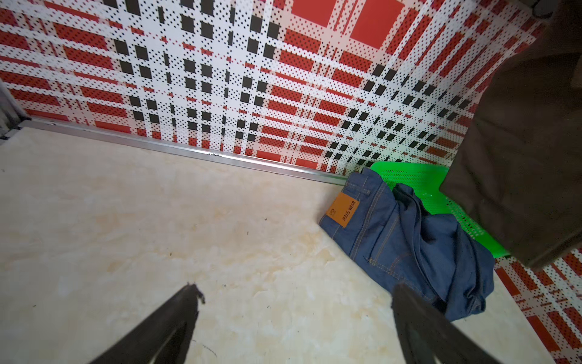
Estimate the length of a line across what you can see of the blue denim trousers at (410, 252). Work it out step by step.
Physical span ≈ 16.9 cm
Opposite edges: (386, 289), (435, 214)
Apparent span = sqrt((435 - 386)^2 + (289 - 214)^2) = 90 px
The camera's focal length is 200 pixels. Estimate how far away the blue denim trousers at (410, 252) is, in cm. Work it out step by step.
Depth = focal length * physical span / apparent span = 200 * 16.9 / 90 = 37.6 cm
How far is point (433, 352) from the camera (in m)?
0.068
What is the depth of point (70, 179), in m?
0.356
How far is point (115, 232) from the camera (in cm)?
32.7
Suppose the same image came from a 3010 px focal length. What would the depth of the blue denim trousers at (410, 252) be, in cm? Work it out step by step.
Depth = focal length * physical span / apparent span = 3010 * 16.9 / 90 = 565.2 cm
